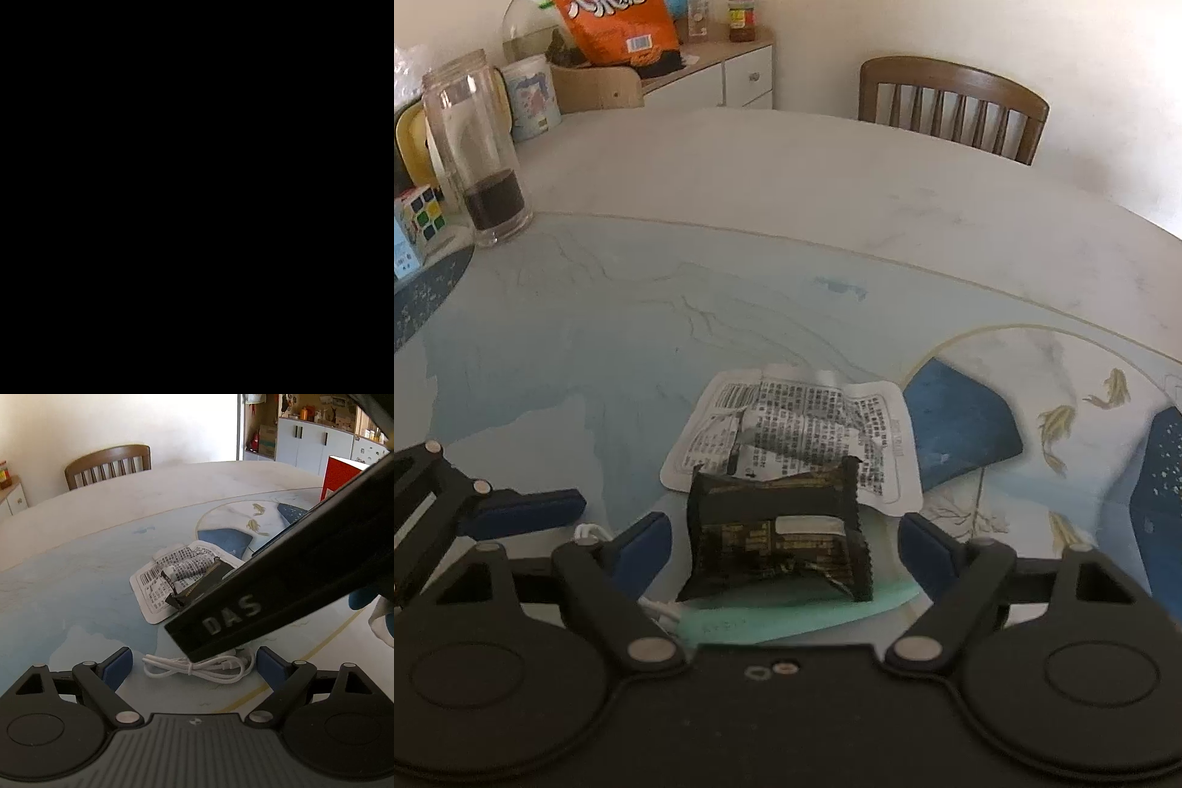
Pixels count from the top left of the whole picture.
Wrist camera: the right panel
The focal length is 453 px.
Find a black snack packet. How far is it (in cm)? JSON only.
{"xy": [776, 537], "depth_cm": 14.9}
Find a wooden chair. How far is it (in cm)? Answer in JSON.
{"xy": [955, 103], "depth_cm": 83.3}
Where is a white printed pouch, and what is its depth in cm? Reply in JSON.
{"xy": [797, 425], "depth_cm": 18.8}
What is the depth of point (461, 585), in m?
0.064
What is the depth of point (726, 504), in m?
0.158
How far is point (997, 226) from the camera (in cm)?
33.4
